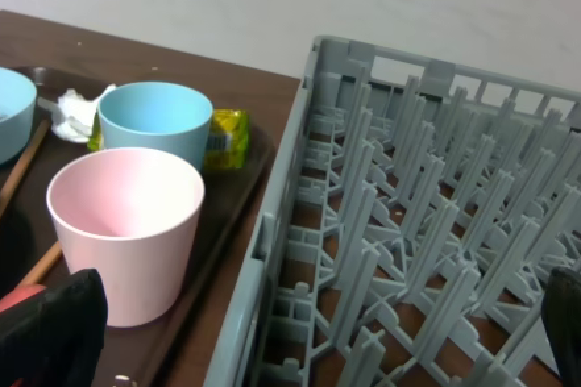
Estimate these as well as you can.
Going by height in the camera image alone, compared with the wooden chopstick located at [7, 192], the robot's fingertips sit lower.
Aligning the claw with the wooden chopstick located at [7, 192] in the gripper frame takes 23.4 cm left and 8.6 cm down.
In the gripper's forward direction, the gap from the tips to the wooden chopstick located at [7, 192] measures 19.4 cm.
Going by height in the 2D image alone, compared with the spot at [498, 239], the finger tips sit lower.
